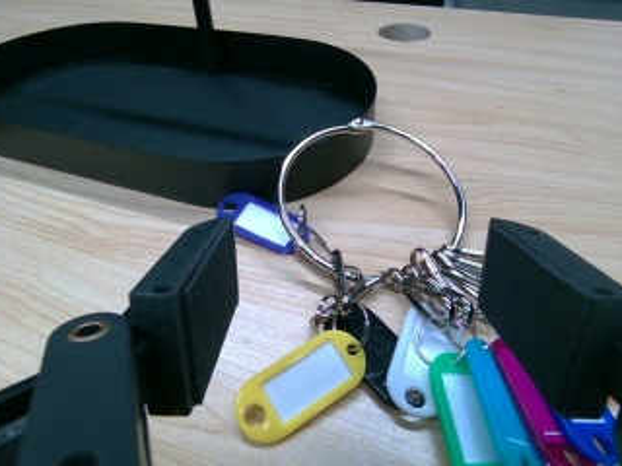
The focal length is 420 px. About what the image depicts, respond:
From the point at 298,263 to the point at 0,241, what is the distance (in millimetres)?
149

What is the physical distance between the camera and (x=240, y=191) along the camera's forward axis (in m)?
0.212

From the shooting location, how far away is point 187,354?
71 mm

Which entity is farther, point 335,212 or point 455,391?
point 335,212

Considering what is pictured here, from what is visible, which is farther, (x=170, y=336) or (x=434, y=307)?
(x=434, y=307)

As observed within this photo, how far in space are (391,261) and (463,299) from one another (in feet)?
0.144

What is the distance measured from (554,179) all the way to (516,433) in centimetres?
15.4

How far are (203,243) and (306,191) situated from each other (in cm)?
13.9

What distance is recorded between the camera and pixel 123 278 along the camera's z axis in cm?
18.9

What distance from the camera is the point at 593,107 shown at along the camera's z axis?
27.9cm

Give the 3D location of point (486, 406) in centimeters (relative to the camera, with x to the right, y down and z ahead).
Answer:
(5.4, 5.3, 12.6)

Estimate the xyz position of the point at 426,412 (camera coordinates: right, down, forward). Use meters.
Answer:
(0.037, 0.057, 0.133)

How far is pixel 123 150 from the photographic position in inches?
8.46

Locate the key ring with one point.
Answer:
[378,195]

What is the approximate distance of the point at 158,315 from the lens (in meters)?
0.068

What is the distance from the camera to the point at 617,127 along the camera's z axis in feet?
0.855

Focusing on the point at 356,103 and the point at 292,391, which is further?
the point at 356,103

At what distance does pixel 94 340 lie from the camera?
63 mm
